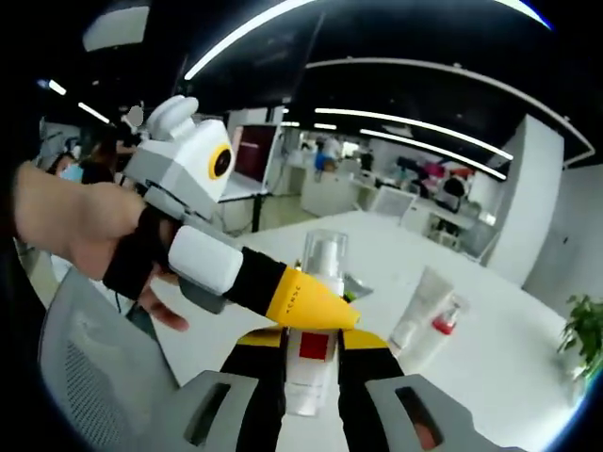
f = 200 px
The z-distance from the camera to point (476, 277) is 67cm.
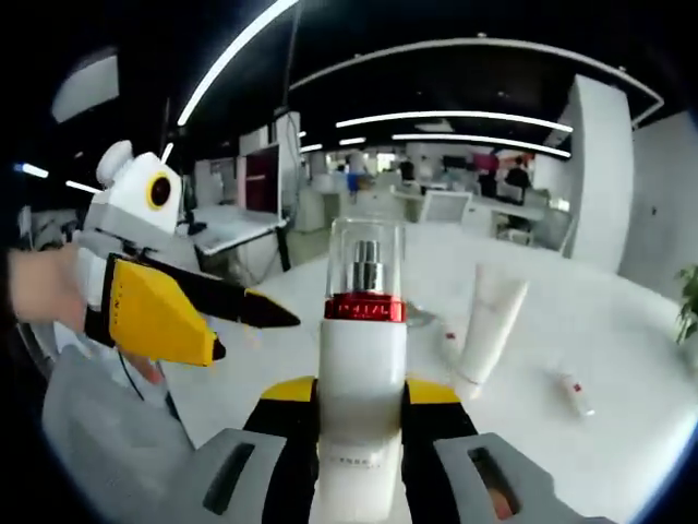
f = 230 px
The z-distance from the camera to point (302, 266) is 69cm.
